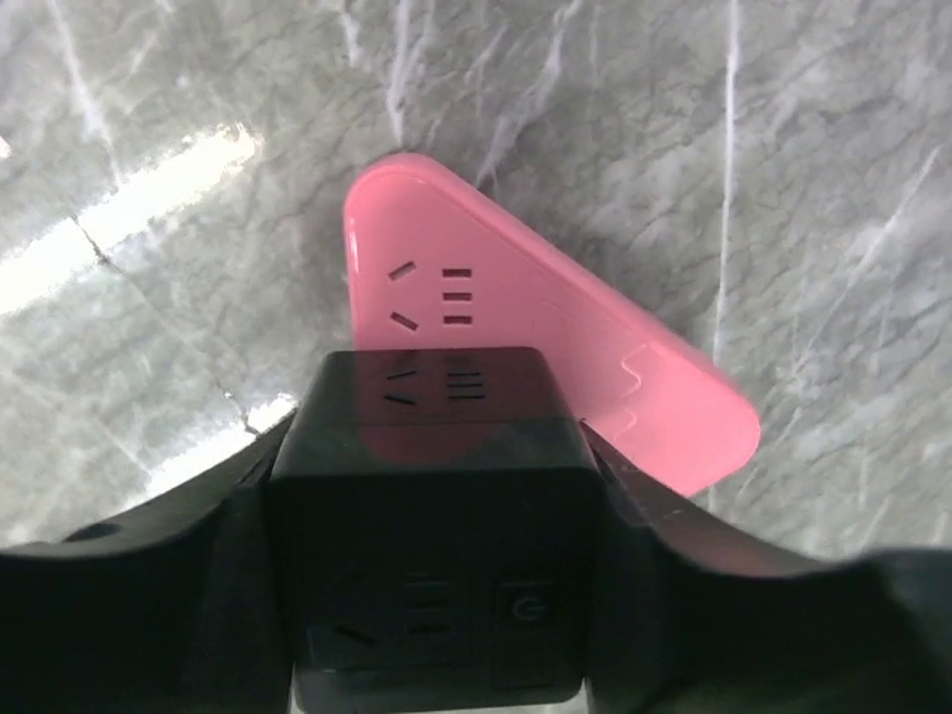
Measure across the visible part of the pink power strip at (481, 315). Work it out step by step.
Physical span ≈ 13.1 cm
Edge pixels: (343, 216), (714, 483)
Span in the image = √((714 − 343)² + (483 − 216)²) = 457 px
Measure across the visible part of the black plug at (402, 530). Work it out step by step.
Physical span ≈ 4.5 cm
Edge pixels: (272, 534), (596, 526)
Span in the image = √((596 − 272)² + (534 − 526)²) = 324 px
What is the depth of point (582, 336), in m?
0.155
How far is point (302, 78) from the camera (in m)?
0.157
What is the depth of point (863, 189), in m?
0.206
